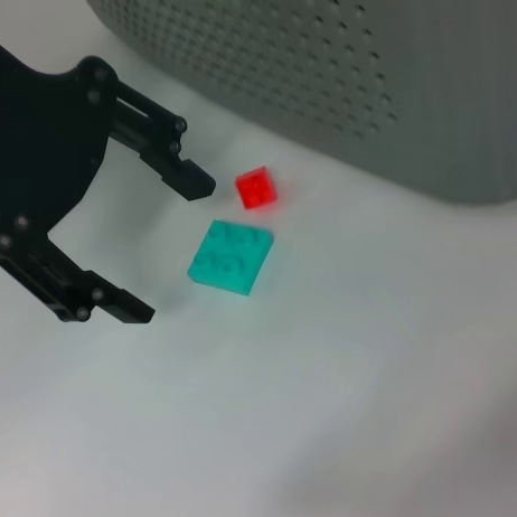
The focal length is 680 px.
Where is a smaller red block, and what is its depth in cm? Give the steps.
Position in the image: (256, 189)
Edge pixels: (249, 171), (263, 207)
Size in pixels = √((263 - 249)² + (207 - 171)²) = 39 px
Real size ≈ 1.9 cm
Distance = focal length · real size / size in pixels = 680 · 1.9 / 39 = 33.1 cm
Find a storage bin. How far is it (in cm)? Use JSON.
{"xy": [351, 78], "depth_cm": 24.7}
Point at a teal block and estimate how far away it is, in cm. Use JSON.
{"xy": [231, 257], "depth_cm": 31.5}
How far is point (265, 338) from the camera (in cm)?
29.9
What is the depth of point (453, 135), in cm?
24.0
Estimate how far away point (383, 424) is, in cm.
25.9
